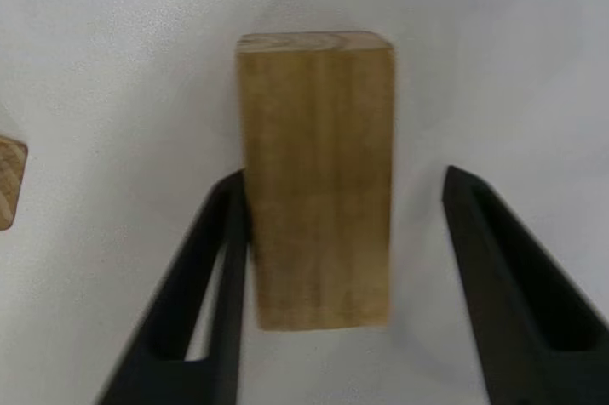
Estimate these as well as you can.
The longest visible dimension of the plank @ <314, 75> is 6.8 cm.
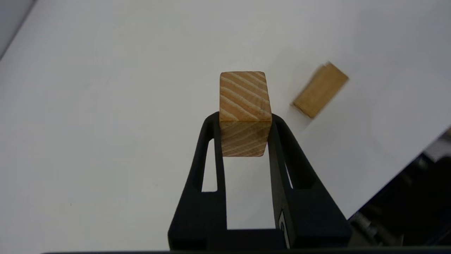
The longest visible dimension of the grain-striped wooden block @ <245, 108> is 4.9 cm.
